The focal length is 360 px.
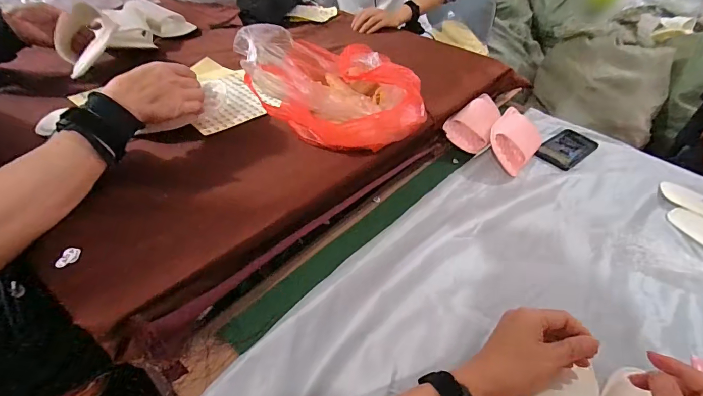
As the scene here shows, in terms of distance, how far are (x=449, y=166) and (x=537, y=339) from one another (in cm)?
42.8

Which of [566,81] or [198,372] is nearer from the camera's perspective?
[198,372]

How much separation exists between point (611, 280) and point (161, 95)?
0.698m

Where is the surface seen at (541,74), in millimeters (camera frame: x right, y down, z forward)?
(936, -609, 1764)

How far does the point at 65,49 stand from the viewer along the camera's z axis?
60.7 cm

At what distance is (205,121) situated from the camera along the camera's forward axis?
566mm

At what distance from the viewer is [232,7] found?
1040mm

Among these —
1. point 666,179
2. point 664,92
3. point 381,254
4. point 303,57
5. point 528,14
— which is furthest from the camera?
point 528,14

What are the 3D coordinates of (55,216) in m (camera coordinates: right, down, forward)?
(-0.337, 0.022, 0.407)

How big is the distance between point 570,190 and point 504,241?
8.60 inches

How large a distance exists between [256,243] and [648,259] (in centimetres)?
60.1

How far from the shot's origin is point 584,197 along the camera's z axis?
67.2 cm

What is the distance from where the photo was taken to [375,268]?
1.619ft

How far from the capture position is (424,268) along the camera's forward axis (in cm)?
50.5

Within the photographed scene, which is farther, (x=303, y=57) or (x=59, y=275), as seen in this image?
(x=303, y=57)

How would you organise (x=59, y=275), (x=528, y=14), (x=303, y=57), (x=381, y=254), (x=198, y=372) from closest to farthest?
(x=59, y=275), (x=198, y=372), (x=381, y=254), (x=303, y=57), (x=528, y=14)

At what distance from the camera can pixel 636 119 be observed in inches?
61.54

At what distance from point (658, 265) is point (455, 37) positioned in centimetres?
131.4

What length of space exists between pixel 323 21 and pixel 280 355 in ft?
3.021

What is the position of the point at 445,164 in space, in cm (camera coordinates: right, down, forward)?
(19.1, -6.9, 72.9)

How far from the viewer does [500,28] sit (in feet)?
6.065

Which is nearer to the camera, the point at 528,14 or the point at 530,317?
the point at 530,317

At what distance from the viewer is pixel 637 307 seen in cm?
50.6
